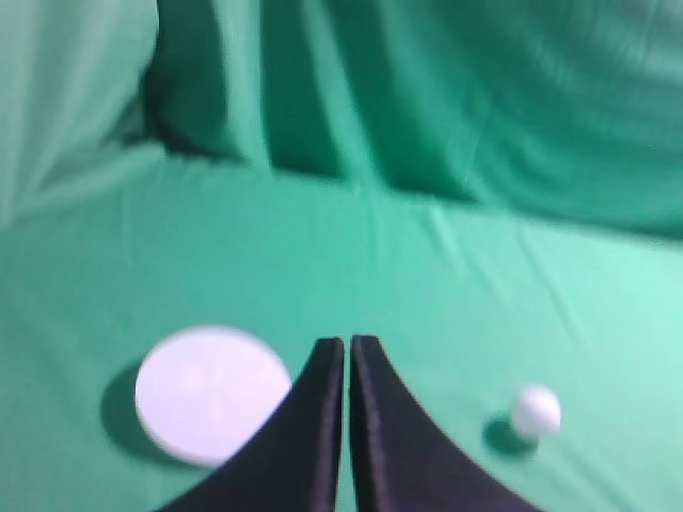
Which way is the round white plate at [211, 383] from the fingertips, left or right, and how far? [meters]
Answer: Left by 0.104 m.
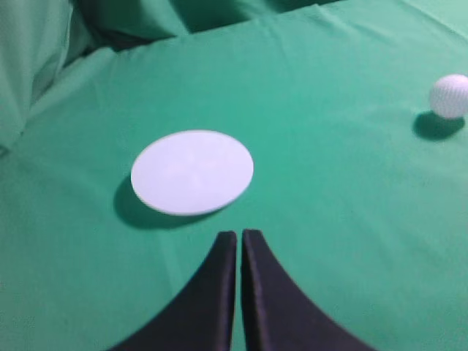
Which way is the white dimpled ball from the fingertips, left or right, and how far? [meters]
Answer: Right by 0.191 m.
